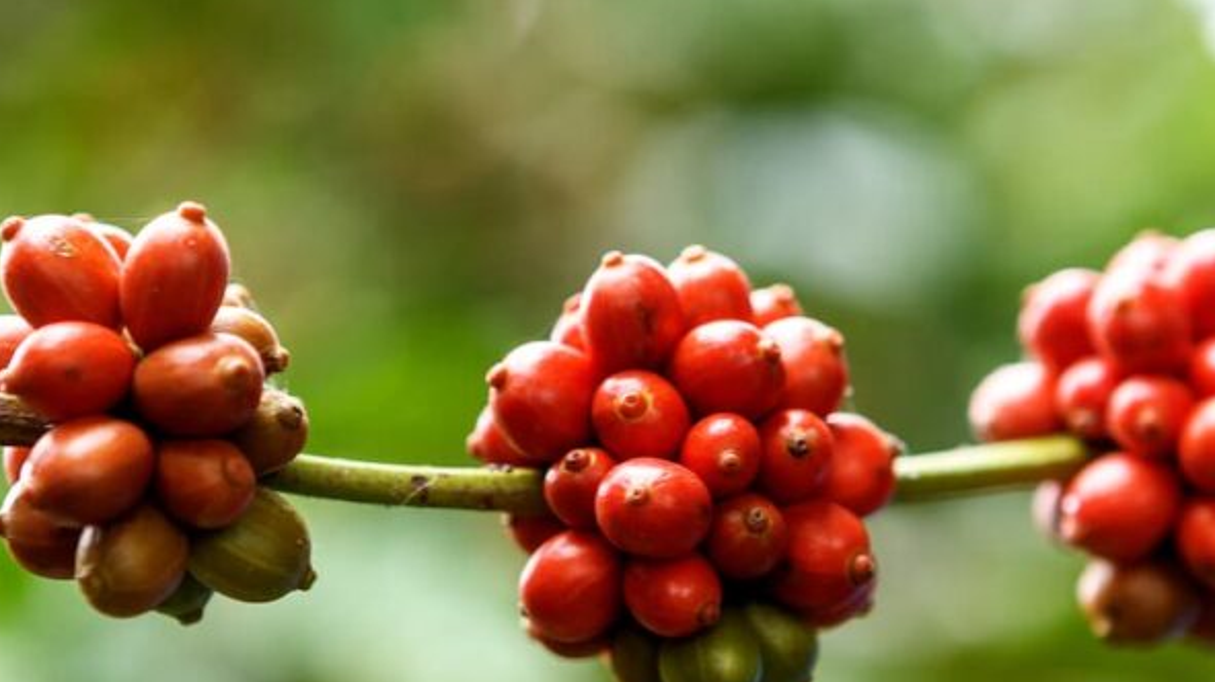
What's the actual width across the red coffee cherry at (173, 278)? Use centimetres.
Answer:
1.0 centimetres
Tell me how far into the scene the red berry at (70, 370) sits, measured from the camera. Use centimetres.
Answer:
23.4 centimetres
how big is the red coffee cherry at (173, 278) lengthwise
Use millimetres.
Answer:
15 millimetres
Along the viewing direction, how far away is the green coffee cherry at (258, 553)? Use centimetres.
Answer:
24.2 centimetres
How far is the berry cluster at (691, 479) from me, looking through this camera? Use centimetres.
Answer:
25.2 centimetres
